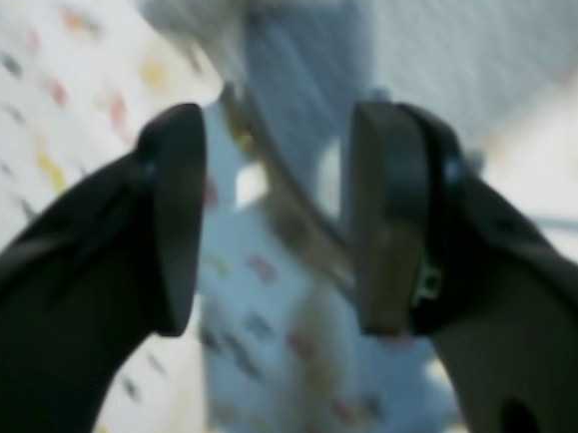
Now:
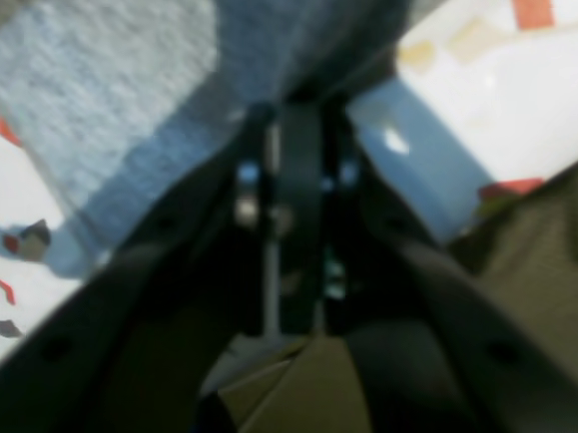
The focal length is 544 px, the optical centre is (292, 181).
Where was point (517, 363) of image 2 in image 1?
on the gripper
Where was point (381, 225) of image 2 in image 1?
on the gripper
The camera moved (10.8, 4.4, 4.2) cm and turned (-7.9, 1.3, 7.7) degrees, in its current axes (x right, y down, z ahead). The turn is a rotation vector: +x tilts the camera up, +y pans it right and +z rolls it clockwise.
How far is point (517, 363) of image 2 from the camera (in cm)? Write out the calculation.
Match in image 1: it moves with the camera, so can't triangulate
Depth ~ 6.2 cm
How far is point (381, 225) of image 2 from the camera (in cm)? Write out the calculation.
Match in image 1: it moves with the camera, so can't triangulate
Depth ~ 8.6 cm
